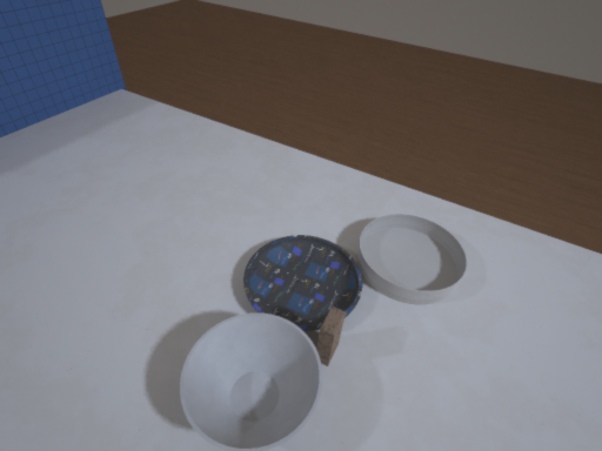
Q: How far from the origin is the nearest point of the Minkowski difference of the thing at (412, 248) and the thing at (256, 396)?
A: Roughly 13.2 cm.
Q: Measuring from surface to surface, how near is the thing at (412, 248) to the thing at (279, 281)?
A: Roughly 0.7 cm.
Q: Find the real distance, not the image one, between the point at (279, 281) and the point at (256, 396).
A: Roughly 14.4 cm.
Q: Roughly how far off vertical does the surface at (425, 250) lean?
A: Roughly 90°.
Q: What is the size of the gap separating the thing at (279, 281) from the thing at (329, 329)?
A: Roughly 0.5 cm.
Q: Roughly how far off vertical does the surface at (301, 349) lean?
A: Roughly 33°.
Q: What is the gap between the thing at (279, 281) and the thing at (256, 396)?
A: Roughly 2.7 cm.
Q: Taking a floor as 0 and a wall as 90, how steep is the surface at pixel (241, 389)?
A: Roughly 0°.
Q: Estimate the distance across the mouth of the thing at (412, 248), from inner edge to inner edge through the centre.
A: Roughly 13.5 cm.
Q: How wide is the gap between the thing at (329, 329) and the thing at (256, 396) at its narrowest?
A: Roughly 1.0 cm.
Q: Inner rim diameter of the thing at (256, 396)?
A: Roughly 11.7 cm.
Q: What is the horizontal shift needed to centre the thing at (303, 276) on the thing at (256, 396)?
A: Roughly 14.5 cm.
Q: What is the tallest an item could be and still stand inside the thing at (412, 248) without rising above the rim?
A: Roughly 2.5 cm.
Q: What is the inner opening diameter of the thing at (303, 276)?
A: Roughly 13.5 cm.
